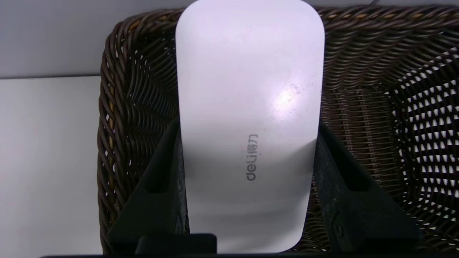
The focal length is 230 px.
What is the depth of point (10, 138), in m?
0.245
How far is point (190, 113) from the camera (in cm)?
10.9
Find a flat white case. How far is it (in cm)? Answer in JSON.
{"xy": [247, 118], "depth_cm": 11.0}
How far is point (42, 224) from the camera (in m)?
0.231
